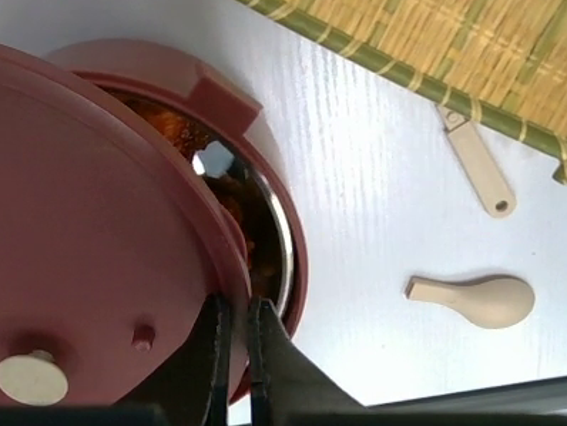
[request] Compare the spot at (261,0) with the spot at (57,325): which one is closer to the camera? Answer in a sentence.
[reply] When the spot at (261,0) and the spot at (57,325) are compared by distance to the camera, the closer is the spot at (57,325).
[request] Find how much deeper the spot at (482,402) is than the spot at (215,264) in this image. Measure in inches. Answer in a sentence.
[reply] From the viewpoint, the spot at (482,402) is farther than the spot at (215,264) by approximately 8.7 inches.
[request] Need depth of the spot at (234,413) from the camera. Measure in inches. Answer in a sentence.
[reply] From the viewpoint of this photo, the spot at (234,413) is 3.0 inches away.
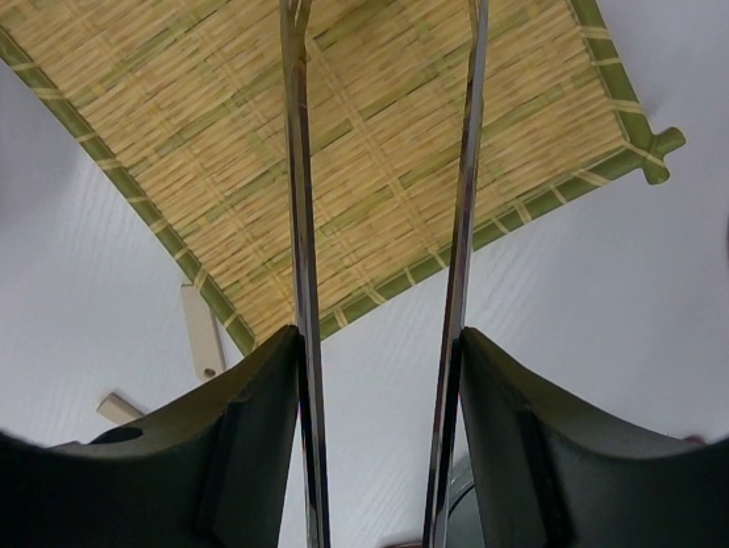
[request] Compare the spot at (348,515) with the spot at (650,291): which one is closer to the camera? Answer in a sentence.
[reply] When the spot at (348,515) and the spot at (650,291) are compared by distance to the camera, the closer is the spot at (650,291).
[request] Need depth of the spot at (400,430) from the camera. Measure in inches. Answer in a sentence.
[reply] From the viewpoint of this photo, the spot at (400,430) is 11.7 inches away.
